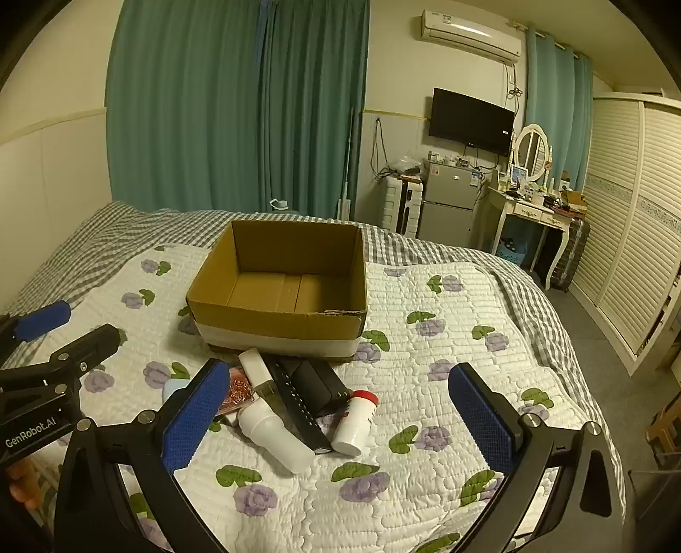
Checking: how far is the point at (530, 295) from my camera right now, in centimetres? 44.7
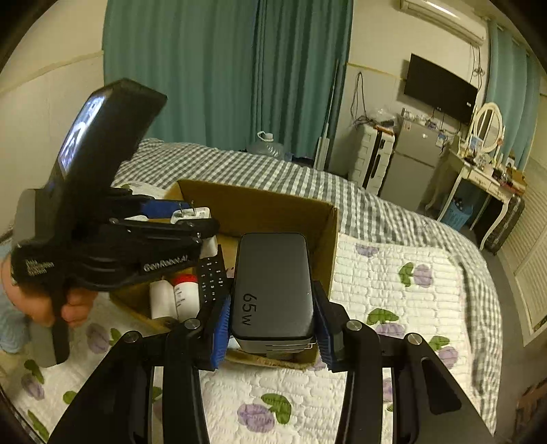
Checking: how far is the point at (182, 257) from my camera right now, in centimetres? 12.2
